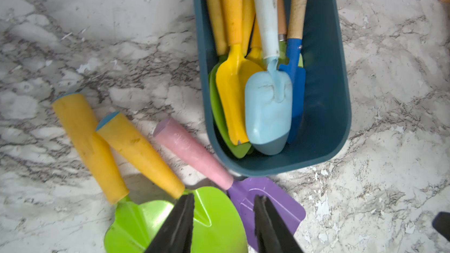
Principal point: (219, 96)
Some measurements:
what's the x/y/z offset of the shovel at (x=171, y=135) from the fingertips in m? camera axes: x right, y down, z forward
-0.050, -0.019, 0.080

